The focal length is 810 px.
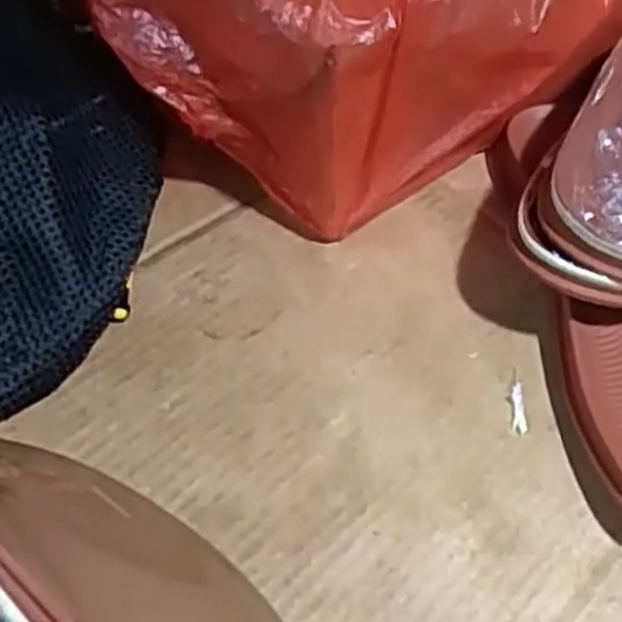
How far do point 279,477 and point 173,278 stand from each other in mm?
114

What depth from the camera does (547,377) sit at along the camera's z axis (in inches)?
14.19

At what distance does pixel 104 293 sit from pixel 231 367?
0.063 metres

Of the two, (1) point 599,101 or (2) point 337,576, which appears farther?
(1) point 599,101

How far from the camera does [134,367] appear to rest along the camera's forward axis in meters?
0.370

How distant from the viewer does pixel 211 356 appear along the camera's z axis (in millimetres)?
373

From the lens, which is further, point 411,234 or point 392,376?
point 411,234

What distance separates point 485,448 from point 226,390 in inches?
4.47

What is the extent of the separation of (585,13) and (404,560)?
0.269 meters

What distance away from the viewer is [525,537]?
0.319 metres

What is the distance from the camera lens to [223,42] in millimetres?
356

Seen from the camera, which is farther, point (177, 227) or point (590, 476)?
point (177, 227)

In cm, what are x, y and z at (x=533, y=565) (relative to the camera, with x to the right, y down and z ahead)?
(8.5, 9.6, 31.3)

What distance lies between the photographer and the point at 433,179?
434 mm

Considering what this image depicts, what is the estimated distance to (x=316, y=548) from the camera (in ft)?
1.053

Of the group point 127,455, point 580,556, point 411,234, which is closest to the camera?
point 580,556

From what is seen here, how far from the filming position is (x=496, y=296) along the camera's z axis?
383 millimetres

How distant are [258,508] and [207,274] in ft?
0.396

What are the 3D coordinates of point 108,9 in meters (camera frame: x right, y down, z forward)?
(-0.092, -0.137, 0.368)

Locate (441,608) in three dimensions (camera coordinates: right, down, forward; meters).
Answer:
(0.049, 0.108, 0.306)

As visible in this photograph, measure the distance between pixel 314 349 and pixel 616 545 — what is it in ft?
0.493

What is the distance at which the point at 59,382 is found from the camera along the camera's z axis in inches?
14.31

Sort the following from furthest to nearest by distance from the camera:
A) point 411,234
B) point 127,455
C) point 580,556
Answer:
point 411,234 → point 127,455 → point 580,556
